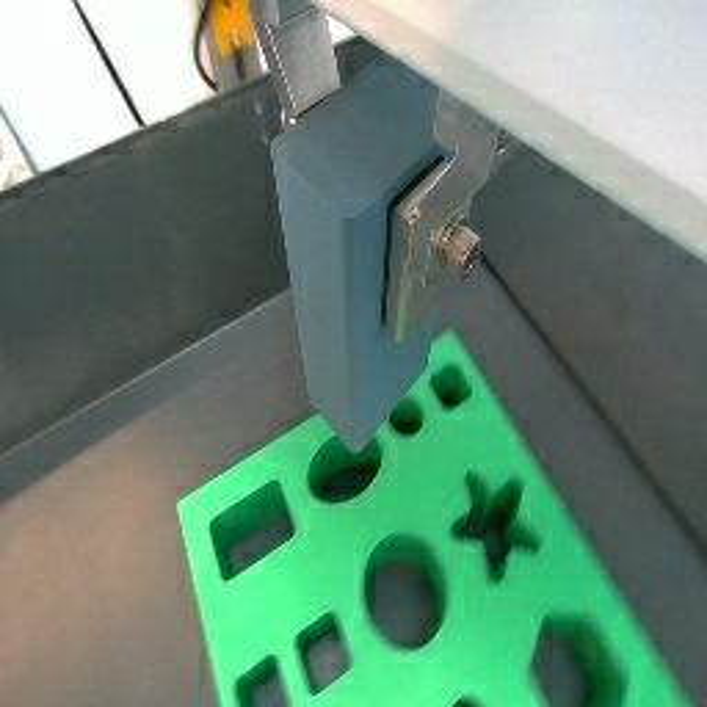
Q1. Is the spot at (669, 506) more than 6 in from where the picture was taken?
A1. Yes

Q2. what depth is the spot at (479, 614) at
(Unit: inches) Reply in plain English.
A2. The range from the camera to the spot at (479, 614) is 10.2 in.

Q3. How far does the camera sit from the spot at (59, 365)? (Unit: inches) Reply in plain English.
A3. The spot at (59, 365) appears at a camera distance of 14.5 in.

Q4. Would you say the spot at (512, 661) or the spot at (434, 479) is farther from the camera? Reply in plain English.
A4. Between the spot at (512, 661) and the spot at (434, 479), the one lying at greater depth is the spot at (434, 479).

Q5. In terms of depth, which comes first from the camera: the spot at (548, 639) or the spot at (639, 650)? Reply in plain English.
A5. In the comparison between the spot at (548, 639) and the spot at (639, 650), the closer to the camera is the spot at (639, 650).

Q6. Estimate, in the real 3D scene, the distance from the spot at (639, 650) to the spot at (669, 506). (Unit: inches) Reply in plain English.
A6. Measured point to point, the spot at (639, 650) and the spot at (669, 506) are 4.7 in apart.

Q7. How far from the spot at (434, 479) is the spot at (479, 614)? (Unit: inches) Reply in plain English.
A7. Straight-line distance, the spot at (479, 614) to the spot at (434, 479): 2.7 in.

